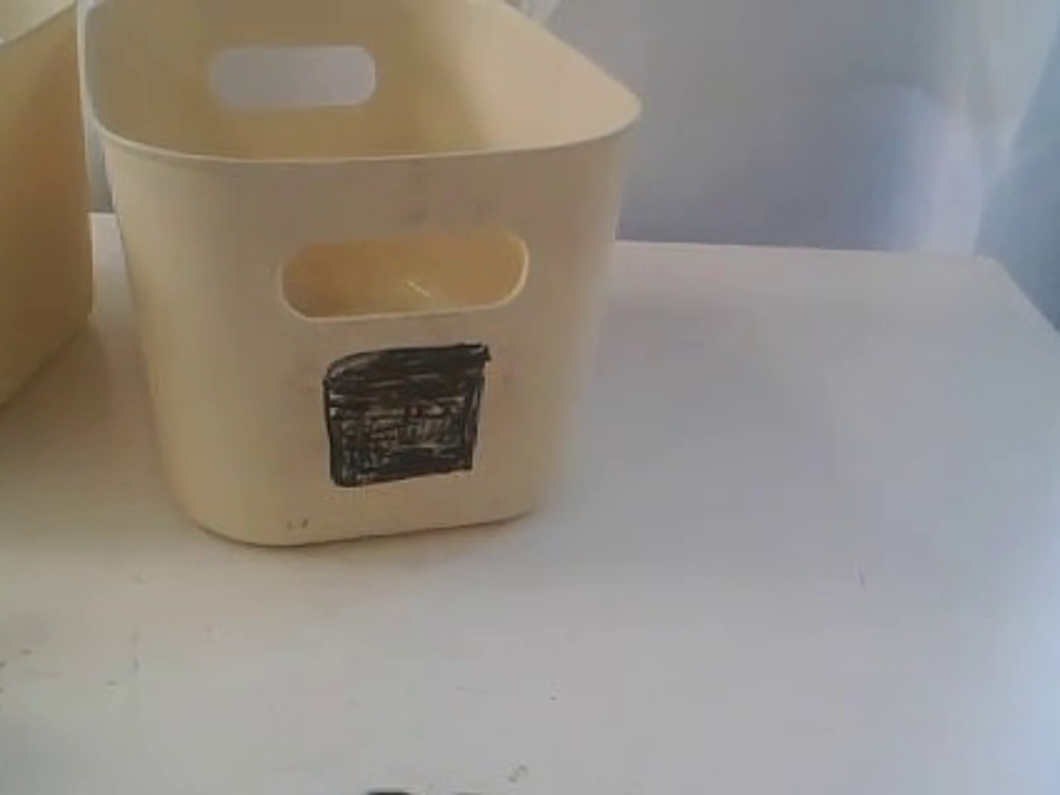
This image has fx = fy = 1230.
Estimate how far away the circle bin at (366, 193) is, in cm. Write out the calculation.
Actual size ≈ 14.6 cm
Opposite edges: (131, 272), (603, 272)
Apparent size = 603 - 131 = 472 px
Distance from the camera = focal length × actual size / apparent size = 1230 × 14.6 / 472 = 38.0 cm
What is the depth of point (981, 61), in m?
0.71
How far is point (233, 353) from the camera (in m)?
0.38
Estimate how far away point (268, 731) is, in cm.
34.9
